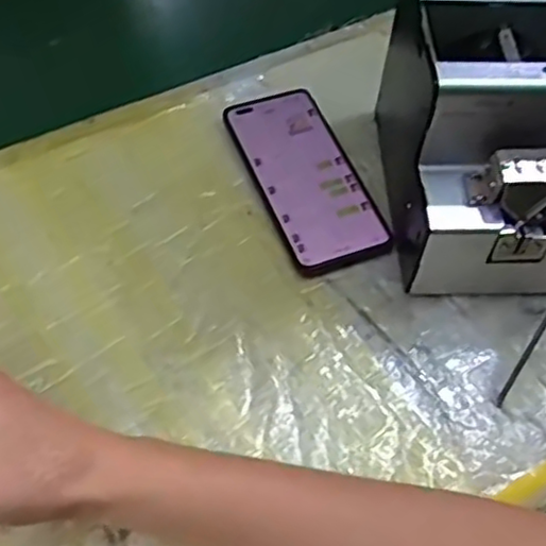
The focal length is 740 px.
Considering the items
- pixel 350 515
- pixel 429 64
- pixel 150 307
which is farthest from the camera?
pixel 150 307

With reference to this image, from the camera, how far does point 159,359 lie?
48.0 centimetres

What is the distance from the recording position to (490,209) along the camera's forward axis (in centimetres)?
45.8

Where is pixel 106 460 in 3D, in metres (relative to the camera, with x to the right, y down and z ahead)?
(-0.084, 0.095, 0.374)

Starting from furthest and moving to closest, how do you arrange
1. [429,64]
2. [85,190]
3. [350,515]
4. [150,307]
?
[85,190] > [150,307] > [429,64] > [350,515]

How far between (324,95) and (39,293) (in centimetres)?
30.4

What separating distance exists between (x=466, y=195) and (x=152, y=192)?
225 millimetres

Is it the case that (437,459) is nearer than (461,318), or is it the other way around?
(437,459)

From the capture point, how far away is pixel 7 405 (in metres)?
0.369

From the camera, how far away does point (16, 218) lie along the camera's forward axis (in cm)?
53.3

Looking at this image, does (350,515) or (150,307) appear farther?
(150,307)

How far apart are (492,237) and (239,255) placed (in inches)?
6.77

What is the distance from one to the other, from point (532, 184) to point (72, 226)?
31.2 centimetres

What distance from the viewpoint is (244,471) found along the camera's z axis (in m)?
0.381

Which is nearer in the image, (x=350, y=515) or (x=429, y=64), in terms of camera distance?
(x=350, y=515)

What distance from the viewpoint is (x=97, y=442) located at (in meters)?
0.381

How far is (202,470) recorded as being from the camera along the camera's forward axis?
1.248 feet

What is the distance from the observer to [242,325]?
1.614 ft

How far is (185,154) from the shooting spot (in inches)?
22.33

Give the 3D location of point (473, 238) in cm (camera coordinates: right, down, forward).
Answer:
(12.5, -2.1, 46.3)

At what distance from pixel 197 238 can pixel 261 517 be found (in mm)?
222

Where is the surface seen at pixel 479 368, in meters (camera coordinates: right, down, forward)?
(0.136, 0.063, 0.489)

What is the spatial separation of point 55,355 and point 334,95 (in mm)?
328
